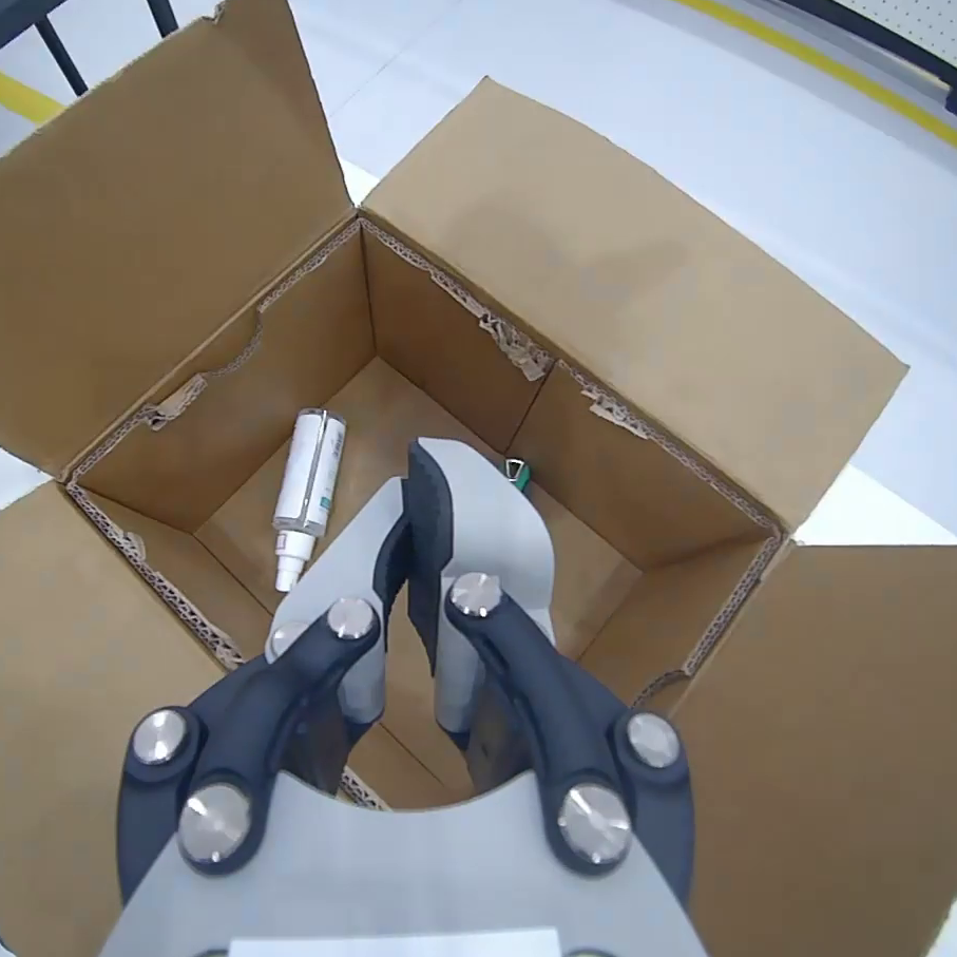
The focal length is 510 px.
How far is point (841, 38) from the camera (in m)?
1.592
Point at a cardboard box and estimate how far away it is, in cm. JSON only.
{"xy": [132, 303], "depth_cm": 24.1}
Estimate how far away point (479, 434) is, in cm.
42.3
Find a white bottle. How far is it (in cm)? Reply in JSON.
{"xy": [320, 435], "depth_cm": 38.2}
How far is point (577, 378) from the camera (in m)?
0.280
